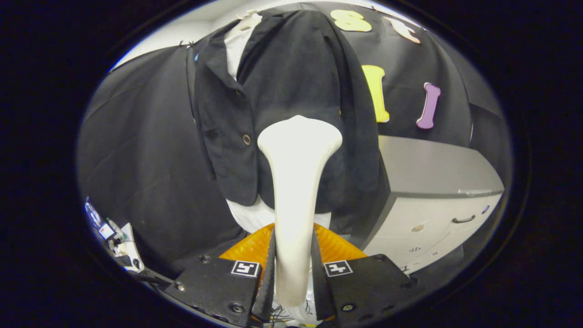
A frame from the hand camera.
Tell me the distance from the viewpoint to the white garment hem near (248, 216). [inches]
16 in.
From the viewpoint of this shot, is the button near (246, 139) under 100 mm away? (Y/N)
N.
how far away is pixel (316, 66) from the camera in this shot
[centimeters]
21 cm.
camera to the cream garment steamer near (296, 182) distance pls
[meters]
0.13 m.
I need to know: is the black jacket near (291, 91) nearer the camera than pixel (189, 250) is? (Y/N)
Y.
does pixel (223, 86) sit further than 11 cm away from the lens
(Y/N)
Y.
